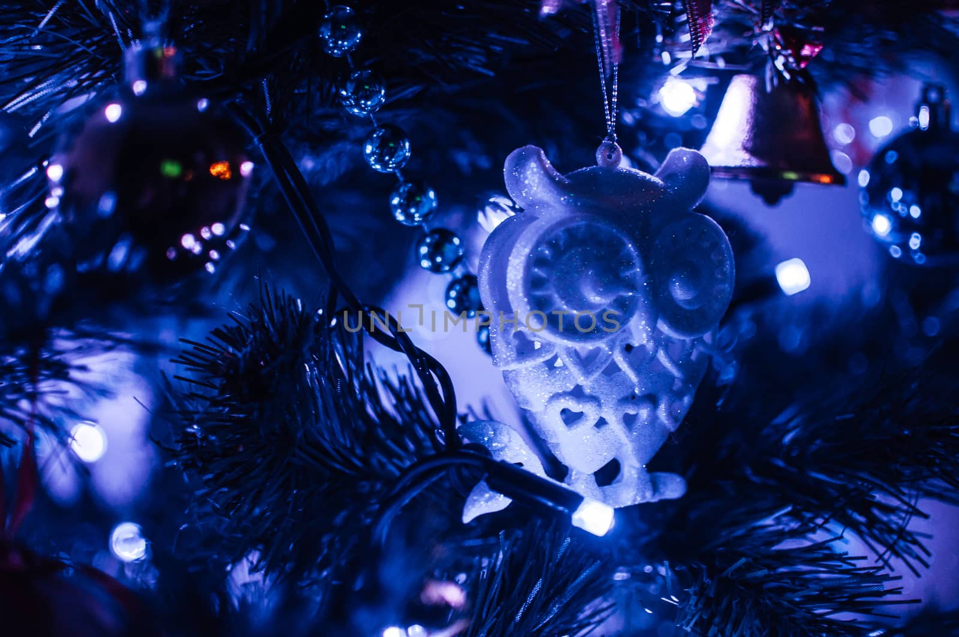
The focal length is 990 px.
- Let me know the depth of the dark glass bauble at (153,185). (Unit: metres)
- About 0.259 metres from the camera.
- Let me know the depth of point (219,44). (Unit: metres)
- About 0.322 metres from the camera.
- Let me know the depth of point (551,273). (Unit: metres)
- About 0.333 metres from the camera.
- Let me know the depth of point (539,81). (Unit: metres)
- About 0.388 metres from the camera.
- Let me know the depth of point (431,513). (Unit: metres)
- About 0.380 metres from the camera.
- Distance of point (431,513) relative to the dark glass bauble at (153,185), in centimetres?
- About 17.7 centimetres apart.
